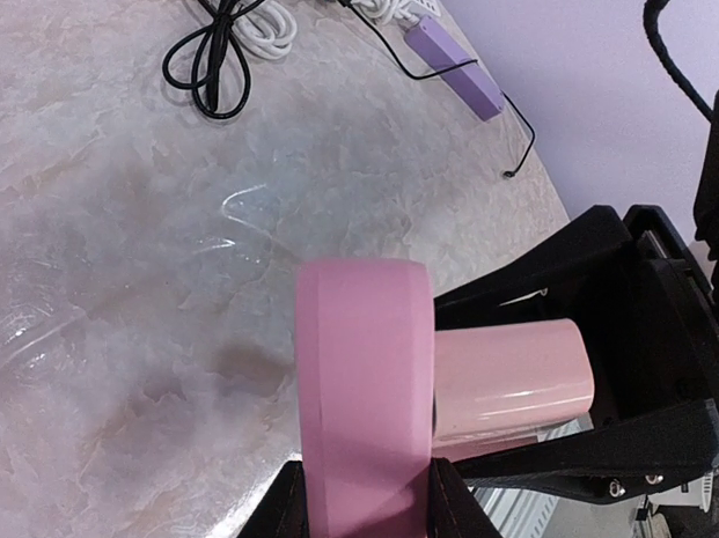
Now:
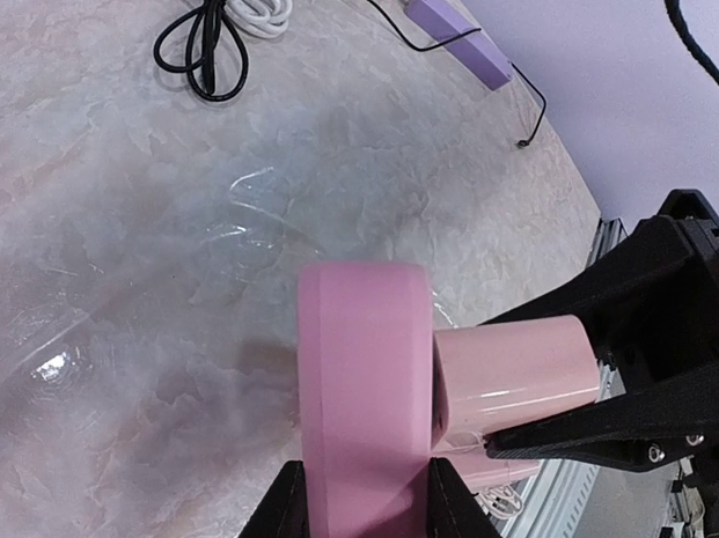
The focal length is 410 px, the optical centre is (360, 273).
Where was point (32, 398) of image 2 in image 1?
[28, 386]
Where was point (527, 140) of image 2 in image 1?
[513, 171]
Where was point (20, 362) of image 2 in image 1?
[18, 351]
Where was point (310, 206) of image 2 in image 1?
[298, 225]
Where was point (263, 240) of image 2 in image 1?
[251, 254]
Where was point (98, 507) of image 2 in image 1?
[82, 492]
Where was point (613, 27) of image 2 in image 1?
[607, 65]
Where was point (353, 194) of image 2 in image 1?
[339, 216]
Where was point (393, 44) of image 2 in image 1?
[390, 71]
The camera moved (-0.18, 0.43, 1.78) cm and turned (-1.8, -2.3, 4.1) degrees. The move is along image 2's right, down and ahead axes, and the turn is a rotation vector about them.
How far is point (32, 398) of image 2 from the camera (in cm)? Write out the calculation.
Match in image 1: (28, 386)
Lens distortion: too large to triangulate
Depth by eye ≈ 14.6 cm
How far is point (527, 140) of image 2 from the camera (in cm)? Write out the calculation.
Match in image 1: (513, 171)
Lens distortion: too large to triangulate
Depth by eye ≈ 49.0 cm
